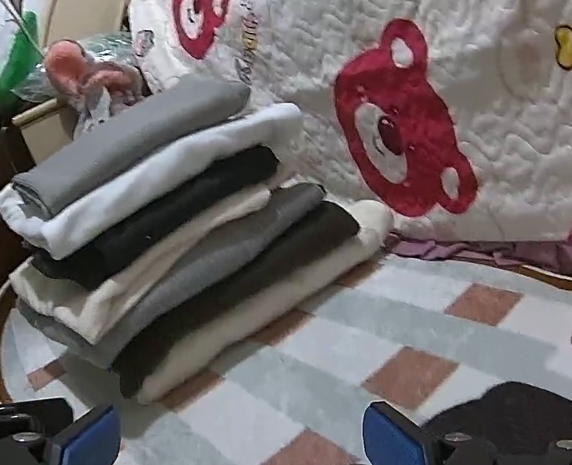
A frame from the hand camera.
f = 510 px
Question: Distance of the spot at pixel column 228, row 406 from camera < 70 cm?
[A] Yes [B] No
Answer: [A]

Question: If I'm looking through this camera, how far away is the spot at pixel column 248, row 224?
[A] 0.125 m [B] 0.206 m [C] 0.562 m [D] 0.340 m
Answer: [C]

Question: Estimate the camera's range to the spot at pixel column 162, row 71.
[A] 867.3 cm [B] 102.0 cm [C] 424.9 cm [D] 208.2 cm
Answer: [B]

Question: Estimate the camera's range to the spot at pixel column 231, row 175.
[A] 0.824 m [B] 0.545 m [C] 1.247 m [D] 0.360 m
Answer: [B]

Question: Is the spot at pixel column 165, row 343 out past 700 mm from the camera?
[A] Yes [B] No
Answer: [B]

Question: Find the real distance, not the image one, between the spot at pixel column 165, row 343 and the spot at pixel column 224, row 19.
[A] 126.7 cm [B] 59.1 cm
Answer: [B]

